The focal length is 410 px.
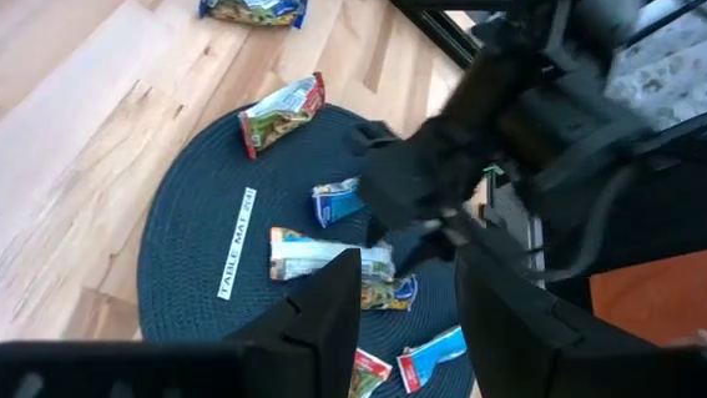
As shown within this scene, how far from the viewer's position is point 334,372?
6.9 centimetres

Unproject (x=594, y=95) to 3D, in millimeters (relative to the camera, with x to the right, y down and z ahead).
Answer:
(132, -57, 212)

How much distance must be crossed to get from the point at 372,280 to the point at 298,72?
9.50 inches

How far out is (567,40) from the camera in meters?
0.231

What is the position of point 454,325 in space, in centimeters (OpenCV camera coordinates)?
(11.4, 14.2, 45.1)

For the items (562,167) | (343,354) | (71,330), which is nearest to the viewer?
(343,354)

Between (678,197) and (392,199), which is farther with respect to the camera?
(678,197)

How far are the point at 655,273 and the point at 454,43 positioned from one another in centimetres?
167.3

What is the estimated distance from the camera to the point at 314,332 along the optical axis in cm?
6.2

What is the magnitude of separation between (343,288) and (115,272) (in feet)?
0.827

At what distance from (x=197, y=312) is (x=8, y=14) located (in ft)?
0.815

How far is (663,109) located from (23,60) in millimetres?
2656

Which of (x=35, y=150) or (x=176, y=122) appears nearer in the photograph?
(x=35, y=150)

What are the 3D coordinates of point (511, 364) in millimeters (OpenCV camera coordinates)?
(29, 30, 71)

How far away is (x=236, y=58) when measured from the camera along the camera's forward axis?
1.333 ft

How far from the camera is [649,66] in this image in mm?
2283

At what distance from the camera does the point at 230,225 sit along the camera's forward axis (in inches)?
13.20

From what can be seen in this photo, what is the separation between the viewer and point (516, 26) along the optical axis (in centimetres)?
24.2

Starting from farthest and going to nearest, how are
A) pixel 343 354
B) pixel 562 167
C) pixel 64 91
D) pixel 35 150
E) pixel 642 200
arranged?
pixel 642 200
pixel 64 91
pixel 35 150
pixel 562 167
pixel 343 354

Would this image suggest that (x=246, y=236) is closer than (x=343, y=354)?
No

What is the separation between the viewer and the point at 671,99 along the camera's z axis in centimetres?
207.3

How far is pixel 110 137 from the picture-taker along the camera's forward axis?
1.000 ft

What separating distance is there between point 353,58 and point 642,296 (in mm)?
1860
